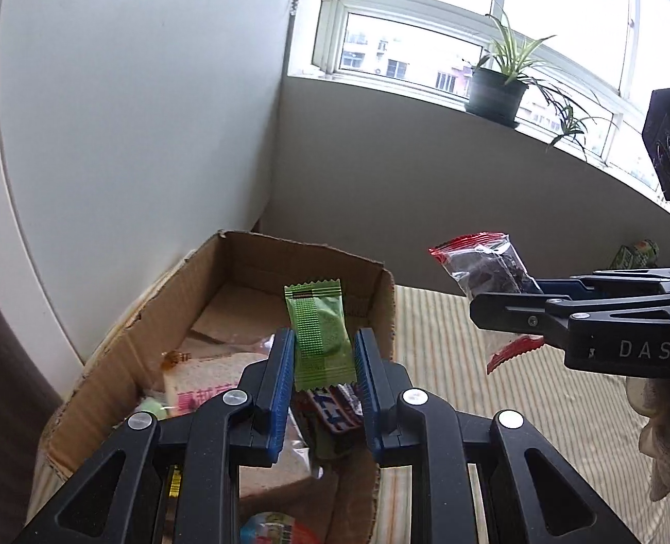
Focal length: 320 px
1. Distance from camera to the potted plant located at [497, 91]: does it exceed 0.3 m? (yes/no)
yes
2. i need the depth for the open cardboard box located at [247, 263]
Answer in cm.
31
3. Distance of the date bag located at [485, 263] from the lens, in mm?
159
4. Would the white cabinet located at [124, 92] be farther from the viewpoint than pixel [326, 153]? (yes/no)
no
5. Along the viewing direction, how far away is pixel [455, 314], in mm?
340
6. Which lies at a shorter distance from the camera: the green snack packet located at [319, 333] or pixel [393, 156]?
green snack packet located at [319, 333]
